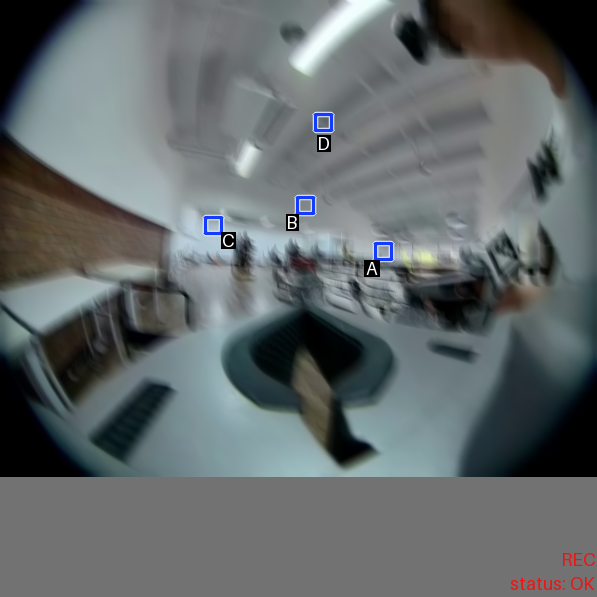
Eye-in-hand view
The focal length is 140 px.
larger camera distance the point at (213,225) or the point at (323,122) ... point at (213,225)
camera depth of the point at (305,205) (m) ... 5.1
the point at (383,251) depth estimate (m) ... 5.4
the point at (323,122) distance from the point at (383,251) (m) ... 5.2
